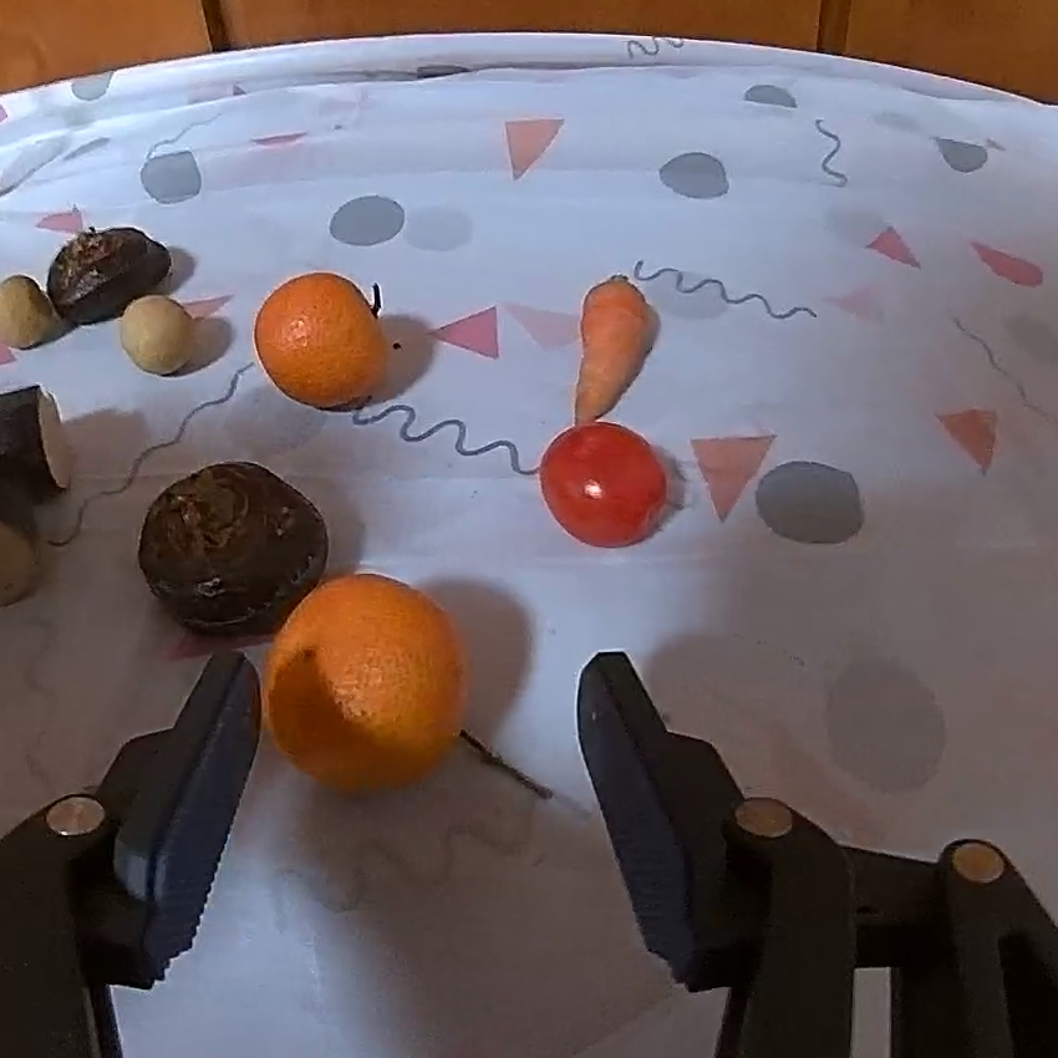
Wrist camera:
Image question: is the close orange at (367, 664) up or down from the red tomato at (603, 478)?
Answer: Down
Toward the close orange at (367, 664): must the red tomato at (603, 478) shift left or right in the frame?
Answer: Left
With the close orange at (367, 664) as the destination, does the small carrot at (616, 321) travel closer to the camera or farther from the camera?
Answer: Closer
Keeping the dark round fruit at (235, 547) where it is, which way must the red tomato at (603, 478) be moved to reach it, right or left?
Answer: Left
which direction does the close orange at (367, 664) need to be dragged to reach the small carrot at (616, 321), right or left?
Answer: Right
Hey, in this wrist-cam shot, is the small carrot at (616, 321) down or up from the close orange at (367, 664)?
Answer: Up
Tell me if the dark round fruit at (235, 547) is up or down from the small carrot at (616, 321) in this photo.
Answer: Down
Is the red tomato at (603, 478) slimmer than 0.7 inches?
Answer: No
